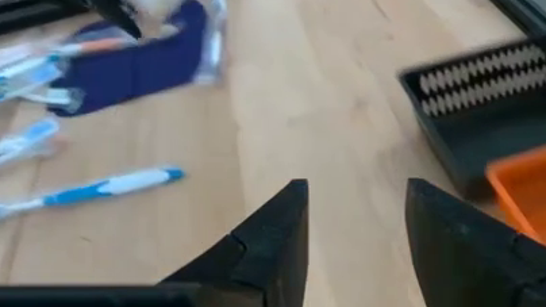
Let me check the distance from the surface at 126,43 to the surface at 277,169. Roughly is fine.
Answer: about 29 cm
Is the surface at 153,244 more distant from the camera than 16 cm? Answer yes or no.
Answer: yes
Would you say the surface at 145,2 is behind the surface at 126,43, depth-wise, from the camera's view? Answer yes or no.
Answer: no
